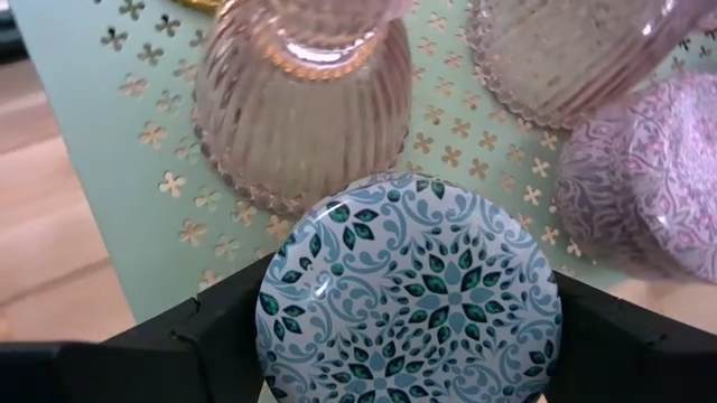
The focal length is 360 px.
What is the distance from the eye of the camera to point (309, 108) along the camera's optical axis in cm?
8.3

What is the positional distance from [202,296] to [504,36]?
122 millimetres

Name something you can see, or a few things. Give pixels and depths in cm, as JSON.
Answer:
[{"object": "purple patterned tin", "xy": [649, 191], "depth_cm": 9.3}, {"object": "round tin", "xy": [409, 302], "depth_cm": 7.3}]

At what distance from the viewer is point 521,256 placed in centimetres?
7.3

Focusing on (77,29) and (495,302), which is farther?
(77,29)

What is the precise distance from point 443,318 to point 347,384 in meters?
0.024

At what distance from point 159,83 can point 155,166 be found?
0.026 meters

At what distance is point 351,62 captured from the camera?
76 mm

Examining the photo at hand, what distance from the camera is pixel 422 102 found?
128 millimetres

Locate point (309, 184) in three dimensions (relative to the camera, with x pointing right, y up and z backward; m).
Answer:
(-0.015, 0.006, -0.103)

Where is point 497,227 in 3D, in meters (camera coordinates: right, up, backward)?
(0.027, -0.005, -0.073)

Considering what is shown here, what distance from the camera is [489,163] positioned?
0.428ft

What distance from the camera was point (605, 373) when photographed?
0.066m

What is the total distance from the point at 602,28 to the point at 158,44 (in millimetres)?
136

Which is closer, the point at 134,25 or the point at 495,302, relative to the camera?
the point at 495,302

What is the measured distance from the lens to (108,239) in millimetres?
103

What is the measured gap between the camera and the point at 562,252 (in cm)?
13.3

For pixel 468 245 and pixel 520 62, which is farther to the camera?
pixel 520 62
